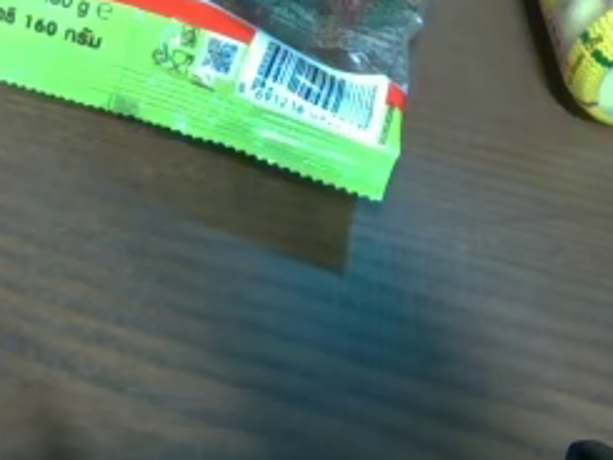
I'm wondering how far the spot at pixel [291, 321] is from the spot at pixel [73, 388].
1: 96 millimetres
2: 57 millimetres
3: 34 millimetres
2
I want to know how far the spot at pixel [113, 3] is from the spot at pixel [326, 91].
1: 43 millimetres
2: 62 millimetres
2
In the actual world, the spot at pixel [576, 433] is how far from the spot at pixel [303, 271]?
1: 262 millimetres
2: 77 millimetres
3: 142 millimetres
2
